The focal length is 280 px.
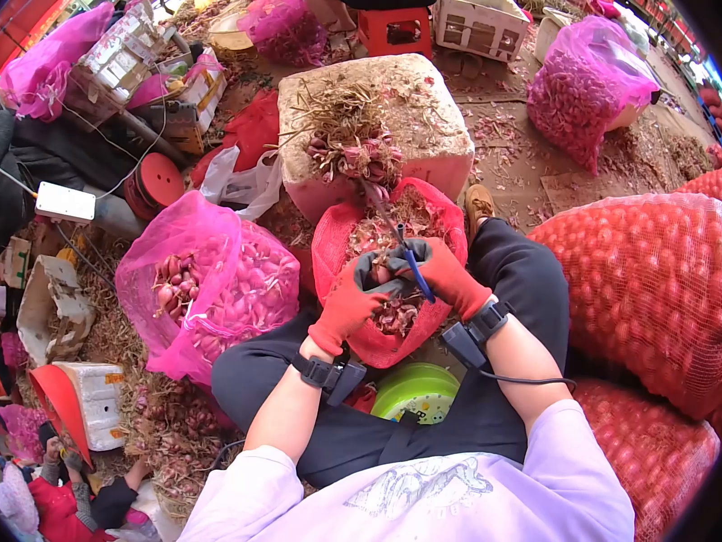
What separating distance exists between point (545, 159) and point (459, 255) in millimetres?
838

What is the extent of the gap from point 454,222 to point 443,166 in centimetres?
15.6

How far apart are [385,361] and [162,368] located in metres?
0.436

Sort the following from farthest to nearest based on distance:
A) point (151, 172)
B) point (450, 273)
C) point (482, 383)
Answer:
1. point (151, 172)
2. point (482, 383)
3. point (450, 273)

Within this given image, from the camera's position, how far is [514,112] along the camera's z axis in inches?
37.52

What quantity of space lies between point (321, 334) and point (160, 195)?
0.930m

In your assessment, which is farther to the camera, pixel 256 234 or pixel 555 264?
pixel 256 234

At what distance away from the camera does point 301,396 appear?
0.326m

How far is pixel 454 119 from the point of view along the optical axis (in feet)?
1.863

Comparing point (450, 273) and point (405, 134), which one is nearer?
point (450, 273)

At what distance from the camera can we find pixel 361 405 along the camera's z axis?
0.646m

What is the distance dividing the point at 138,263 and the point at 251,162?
58.8cm

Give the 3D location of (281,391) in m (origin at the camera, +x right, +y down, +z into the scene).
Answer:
(-0.101, 0.158, 0.326)

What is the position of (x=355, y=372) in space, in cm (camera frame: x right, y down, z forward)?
(-0.6, 14.0, 36.3)

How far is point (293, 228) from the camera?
2.899 ft

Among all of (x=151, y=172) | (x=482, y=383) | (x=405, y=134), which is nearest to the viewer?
(x=482, y=383)

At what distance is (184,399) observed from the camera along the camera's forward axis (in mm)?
693

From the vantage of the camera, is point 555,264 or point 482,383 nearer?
point 555,264

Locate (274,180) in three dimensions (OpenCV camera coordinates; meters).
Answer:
(-0.279, -0.296, 0.835)

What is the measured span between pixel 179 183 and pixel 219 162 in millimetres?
344

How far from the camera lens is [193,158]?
3.291 feet

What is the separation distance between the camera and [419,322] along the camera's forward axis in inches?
21.23

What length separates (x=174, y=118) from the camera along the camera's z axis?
32.53 inches
